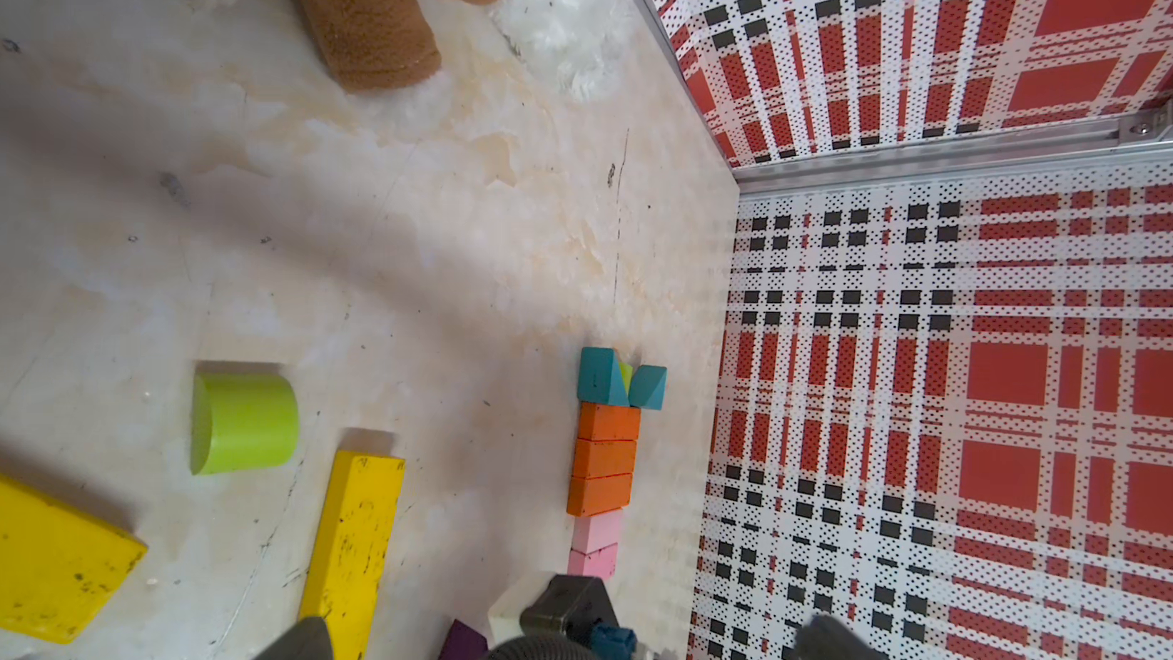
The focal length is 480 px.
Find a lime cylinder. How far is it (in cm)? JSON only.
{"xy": [245, 419], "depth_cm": 17.2}
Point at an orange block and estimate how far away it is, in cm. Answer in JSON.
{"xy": [601, 493], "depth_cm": 40.7}
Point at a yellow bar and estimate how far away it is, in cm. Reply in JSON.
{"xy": [50, 570], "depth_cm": 13.5}
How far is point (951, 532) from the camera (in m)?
0.583
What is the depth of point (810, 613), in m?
0.653
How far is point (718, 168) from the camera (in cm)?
62.9
